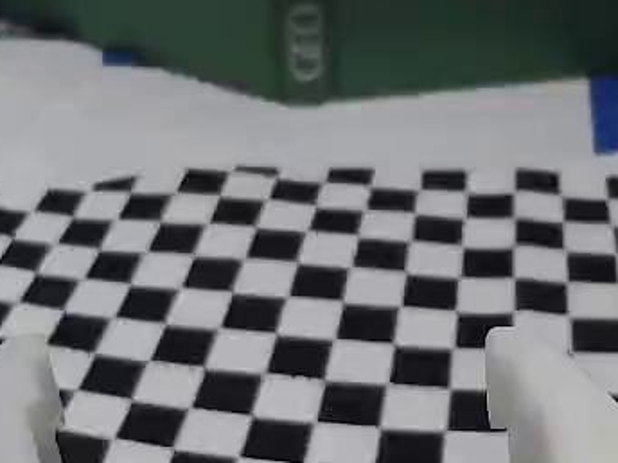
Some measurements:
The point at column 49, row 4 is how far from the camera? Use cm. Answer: 55.8
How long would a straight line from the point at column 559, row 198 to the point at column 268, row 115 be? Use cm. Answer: 14.9
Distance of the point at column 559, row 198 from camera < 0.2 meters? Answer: No.
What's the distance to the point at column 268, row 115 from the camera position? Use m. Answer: 0.475
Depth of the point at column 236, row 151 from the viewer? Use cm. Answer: 44.4
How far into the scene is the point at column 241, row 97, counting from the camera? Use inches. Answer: 19.3
